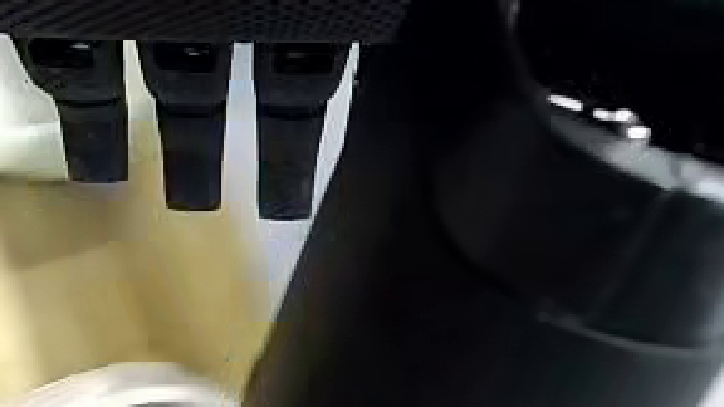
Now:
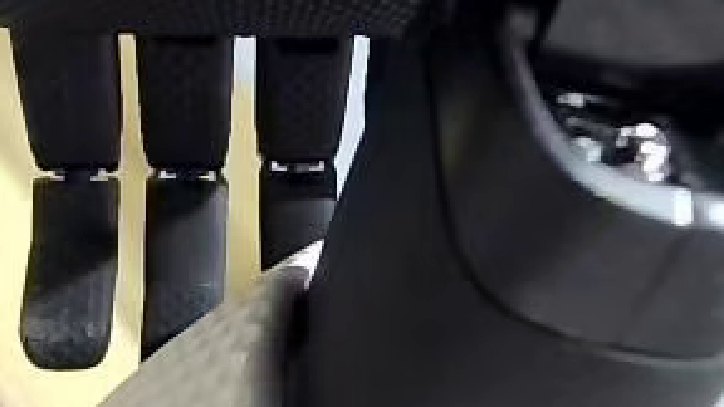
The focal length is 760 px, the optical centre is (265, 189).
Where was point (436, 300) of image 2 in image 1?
on the gripper
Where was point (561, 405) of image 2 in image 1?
on the gripper
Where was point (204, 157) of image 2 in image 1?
on the gripper
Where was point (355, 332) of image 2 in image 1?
on the gripper
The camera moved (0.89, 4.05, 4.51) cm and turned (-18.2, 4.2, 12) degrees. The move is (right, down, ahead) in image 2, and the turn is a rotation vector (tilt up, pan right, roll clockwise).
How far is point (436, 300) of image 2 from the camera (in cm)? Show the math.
In image 1: it moves with the camera, so can't triangulate
Depth by eye ≈ 6.4 cm
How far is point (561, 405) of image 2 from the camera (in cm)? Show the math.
In image 1: it moves with the camera, so can't triangulate
Depth by eye ≈ 6.4 cm
